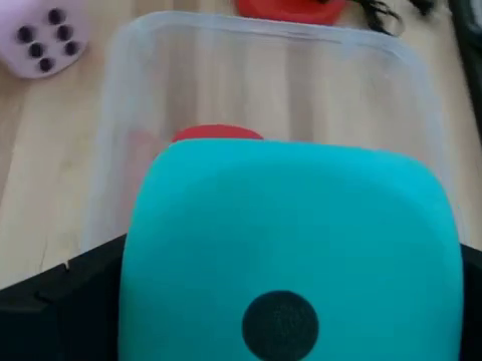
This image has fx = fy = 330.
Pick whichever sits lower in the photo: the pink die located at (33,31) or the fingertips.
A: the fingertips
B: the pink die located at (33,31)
A
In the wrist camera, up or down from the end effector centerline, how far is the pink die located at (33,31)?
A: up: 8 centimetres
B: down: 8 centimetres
A
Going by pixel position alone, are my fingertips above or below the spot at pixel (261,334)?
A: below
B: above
B
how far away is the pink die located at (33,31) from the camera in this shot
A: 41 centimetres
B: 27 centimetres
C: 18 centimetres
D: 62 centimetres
B
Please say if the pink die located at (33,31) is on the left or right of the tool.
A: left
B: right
A
